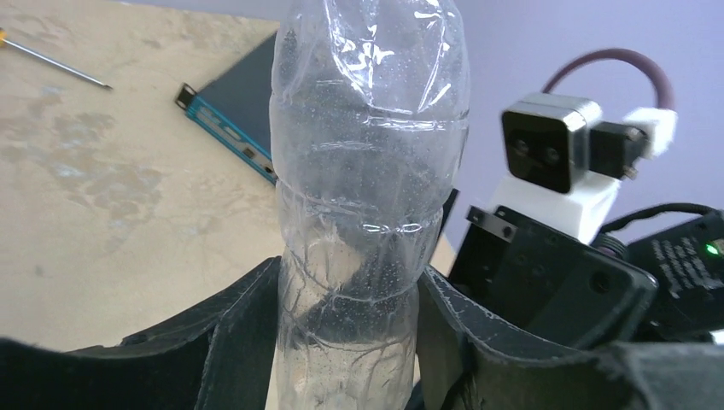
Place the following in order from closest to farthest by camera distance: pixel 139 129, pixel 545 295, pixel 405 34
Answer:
1. pixel 405 34
2. pixel 545 295
3. pixel 139 129

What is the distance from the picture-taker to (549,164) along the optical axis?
0.607 ft

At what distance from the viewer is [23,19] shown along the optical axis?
1.375ft

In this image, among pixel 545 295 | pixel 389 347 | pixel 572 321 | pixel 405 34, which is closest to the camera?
pixel 405 34

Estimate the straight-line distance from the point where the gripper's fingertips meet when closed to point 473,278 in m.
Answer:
0.10

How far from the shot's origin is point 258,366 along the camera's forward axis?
111mm

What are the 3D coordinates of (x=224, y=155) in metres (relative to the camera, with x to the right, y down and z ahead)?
(-0.201, -0.072, 0.522)

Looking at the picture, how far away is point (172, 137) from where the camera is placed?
478 millimetres

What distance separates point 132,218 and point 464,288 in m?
0.37

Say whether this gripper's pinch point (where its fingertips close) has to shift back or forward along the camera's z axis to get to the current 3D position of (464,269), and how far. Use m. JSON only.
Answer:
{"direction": "forward", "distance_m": 0.069}

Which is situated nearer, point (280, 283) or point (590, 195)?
point (280, 283)

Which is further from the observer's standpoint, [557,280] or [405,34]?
[557,280]

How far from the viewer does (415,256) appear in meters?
0.12

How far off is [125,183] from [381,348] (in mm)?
410

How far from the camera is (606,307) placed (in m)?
0.14

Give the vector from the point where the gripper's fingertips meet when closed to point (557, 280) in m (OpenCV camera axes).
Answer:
(0.094, 0.009, 0.018)

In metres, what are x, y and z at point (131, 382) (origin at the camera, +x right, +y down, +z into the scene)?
(-0.033, 0.025, 0.051)

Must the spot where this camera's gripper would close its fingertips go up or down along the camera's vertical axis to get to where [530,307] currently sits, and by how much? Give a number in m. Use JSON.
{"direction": "down", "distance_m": 0.023}

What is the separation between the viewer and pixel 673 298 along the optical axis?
0.19 meters

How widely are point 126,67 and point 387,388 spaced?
0.53 metres

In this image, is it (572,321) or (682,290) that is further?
(682,290)

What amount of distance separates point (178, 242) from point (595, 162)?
1.376ft

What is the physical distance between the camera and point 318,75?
0.305ft

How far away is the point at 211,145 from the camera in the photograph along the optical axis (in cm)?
51.3

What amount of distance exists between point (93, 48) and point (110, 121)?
0.11 meters

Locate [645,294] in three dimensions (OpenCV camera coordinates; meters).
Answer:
(0.107, 0.034, 0.140)
